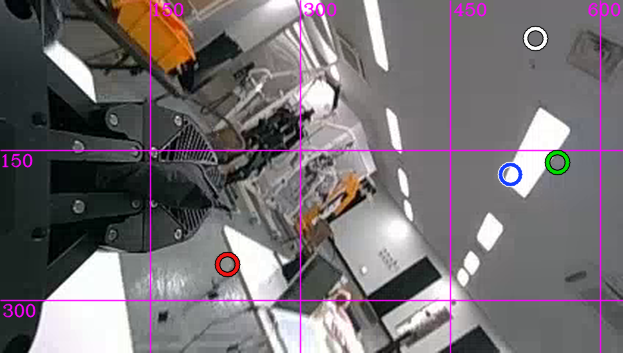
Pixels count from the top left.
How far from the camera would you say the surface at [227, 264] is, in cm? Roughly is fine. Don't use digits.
two hundred seventy-two centimetres

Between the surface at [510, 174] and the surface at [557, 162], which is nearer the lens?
the surface at [557, 162]

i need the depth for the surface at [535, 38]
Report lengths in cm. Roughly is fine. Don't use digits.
two hundred eleven centimetres

